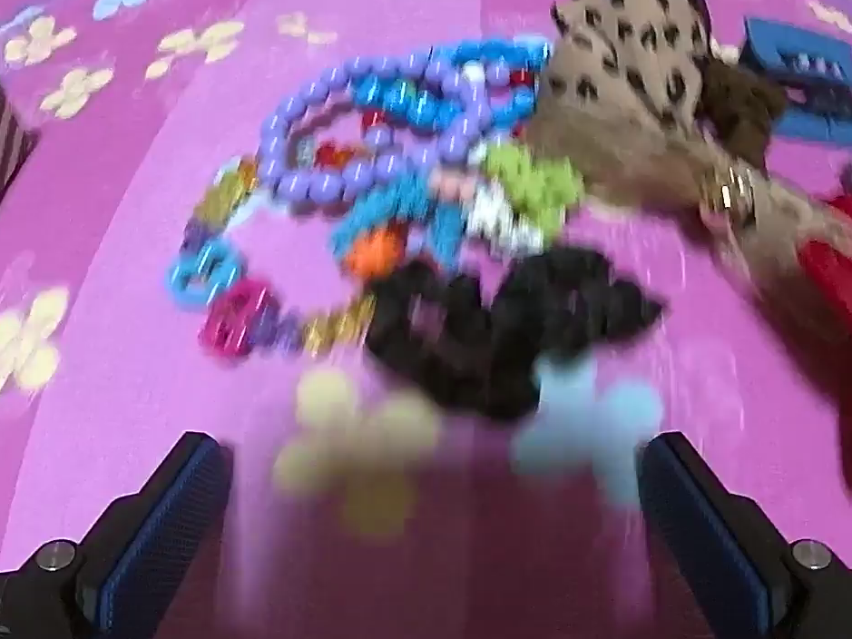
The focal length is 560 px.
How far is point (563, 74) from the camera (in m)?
0.13
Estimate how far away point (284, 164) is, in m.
0.14
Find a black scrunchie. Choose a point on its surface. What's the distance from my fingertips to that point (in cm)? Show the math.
Where the fingertips would meet: pixel (432, 430), depth ≈ 13.1 cm
Black scrunchie: pixel (470, 354), depth ≈ 10.7 cm
Ahead = object depth - fingertip depth = 10.7 - 13.1 = -2.4 cm
Right of the fingertips ≈ 0.7 cm
Down from the fingertips ≈ -2.1 cm
Straight-line distance = √(ahead² + right² + down²) = √((-2.4)² + 0.7² + (-2.1)²) = 3.3 cm
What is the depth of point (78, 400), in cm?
12.4
